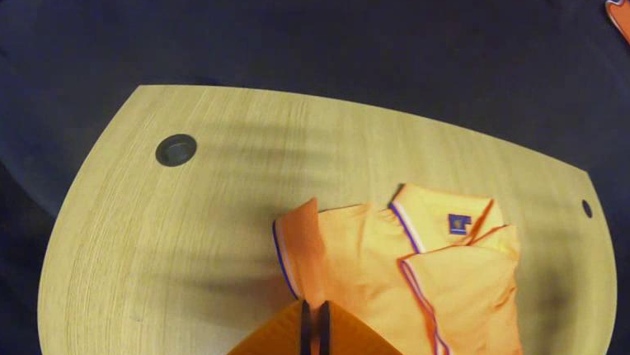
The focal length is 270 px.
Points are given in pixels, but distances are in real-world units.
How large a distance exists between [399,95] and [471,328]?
0.382 m

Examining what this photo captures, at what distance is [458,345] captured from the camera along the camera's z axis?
0.658ft

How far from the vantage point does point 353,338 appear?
0.095 m

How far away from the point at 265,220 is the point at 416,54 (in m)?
0.308

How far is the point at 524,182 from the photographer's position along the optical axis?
39.9 centimetres

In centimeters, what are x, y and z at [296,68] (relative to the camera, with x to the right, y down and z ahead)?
(-2.7, -18.0, 35.5)

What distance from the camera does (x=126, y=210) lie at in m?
0.260

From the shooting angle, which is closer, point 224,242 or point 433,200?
point 224,242

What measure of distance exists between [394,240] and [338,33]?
0.296 meters

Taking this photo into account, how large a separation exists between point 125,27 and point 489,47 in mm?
506

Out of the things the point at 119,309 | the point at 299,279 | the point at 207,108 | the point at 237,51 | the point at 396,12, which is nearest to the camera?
the point at 299,279

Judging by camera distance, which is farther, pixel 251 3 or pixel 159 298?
pixel 251 3

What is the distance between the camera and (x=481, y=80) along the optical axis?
313mm

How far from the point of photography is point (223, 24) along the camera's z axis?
0.915 feet

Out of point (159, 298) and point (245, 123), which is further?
point (245, 123)

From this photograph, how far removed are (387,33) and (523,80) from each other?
0.227 metres

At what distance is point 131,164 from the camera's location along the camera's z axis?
0.297 meters

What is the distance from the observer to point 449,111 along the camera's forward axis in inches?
15.62

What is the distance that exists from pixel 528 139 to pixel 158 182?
65.1 cm

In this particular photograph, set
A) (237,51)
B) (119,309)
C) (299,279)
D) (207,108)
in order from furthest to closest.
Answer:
(207,108) > (237,51) > (119,309) > (299,279)

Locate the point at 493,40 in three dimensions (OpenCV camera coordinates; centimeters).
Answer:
(23.0, -20.6, 23.9)

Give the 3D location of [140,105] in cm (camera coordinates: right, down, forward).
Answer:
(-29.7, -14.6, 36.6)

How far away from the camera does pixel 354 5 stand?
0.802ft
